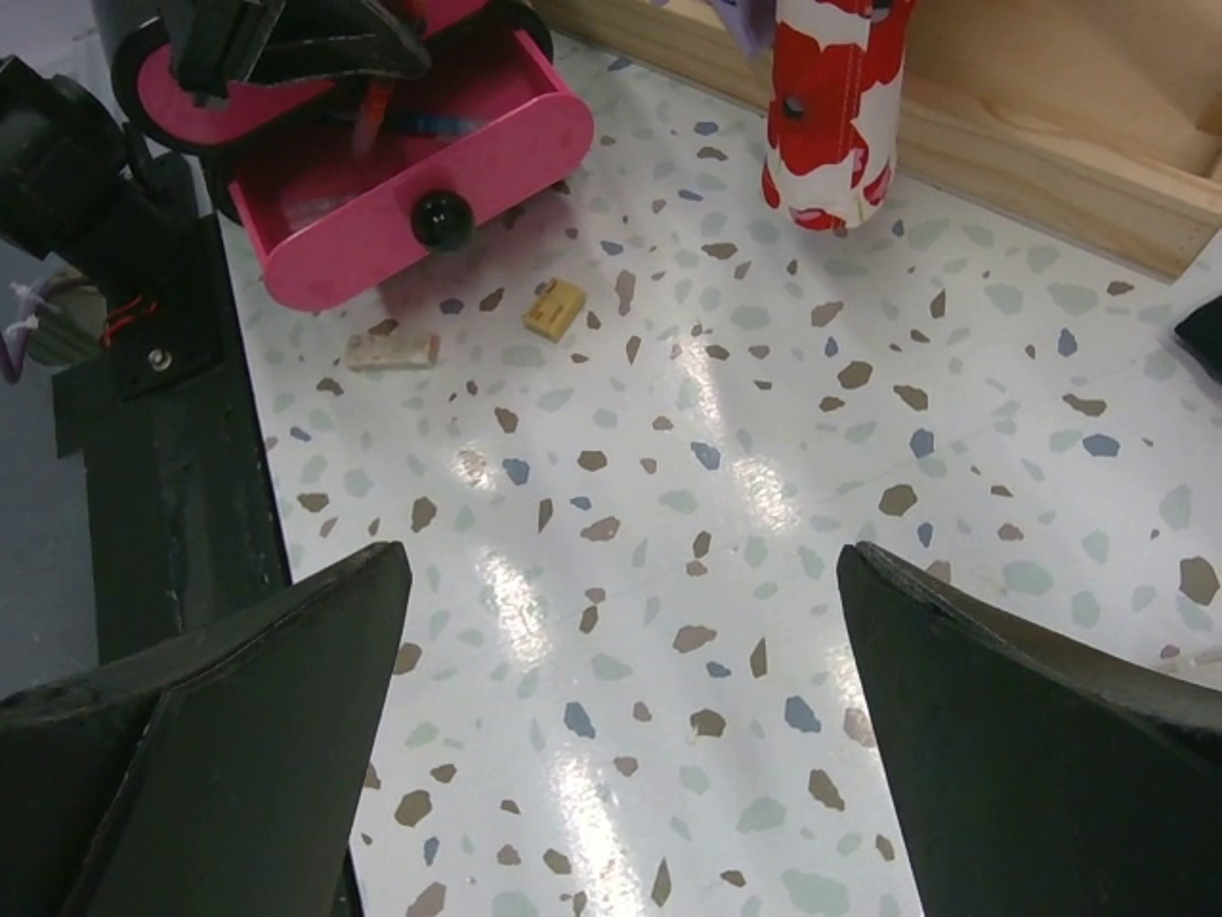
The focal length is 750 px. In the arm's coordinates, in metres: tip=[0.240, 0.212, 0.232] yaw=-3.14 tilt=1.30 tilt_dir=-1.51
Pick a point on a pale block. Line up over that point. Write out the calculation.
Pale block: at (392, 350)
Going straight down, the gripper lands at: (711, 701)
Offset right in the picture ≈ -0.178 m
Offset up in the picture ≈ 0.198 m
Picture right, in the arm's axes = (cos(yaw), sin(yaw)) = (cos(-3.14), sin(-3.14)) = (-1.000, -0.002)
Picture up, in the arm's axes = (-sin(yaw), cos(yaw)) = (0.002, -1.000)
Move = offset right × picture right + offset up × picture up = -0.178 × (-1.000, -0.002) + 0.198 × (0.002, -1.000) = (0.178, -0.198) m
Target = tip + move = (0.240, 0.212) + (0.178, -0.198) = (0.418, 0.014) m
Length of the move = √(0.178² + (-0.198)²) = 0.266 m
Lined up already (within 0.02 m)? 0.266 ≥ 0.02, so no
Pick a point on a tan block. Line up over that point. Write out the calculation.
Tan block: at (556, 308)
Going straight down, the gripper lands at: (711, 701)
Offset right in the picture ≈ -0.078 m
Offset up in the picture ≈ 0.214 m
Picture right, in the arm's axes = (cos(yaw), sin(yaw)) = (cos(-3.14), sin(-3.14)) = (-1.000, -0.002)
Picture up, in the arm's axes = (-sin(yaw), cos(yaw)) = (0.002, -1.000)
Move = offset right × picture right + offset up × picture up = -0.078 × (-1.000, -0.002) + 0.214 × (0.002, -1.000) = (0.078, -0.214) m
Target = tip + move = (0.240, 0.212) + (0.078, -0.214) = (0.318, -0.002) m
Length of the move = √(0.078² + (-0.214)²) = 0.228 m
Lined up already (within 0.02 m)? 0.228 ≥ 0.02, so no
